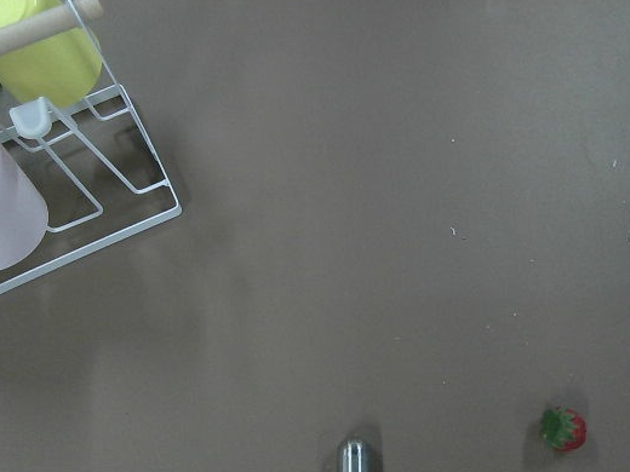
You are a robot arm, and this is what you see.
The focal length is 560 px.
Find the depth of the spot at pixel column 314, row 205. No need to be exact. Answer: 0.48 m.
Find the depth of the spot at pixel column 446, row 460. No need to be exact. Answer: 0.42 m.
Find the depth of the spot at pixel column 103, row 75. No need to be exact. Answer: 0.52 m.
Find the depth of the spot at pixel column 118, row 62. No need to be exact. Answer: 0.53 m.
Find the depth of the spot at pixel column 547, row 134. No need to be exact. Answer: 0.51 m.
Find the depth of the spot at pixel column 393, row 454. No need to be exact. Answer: 0.42 m.
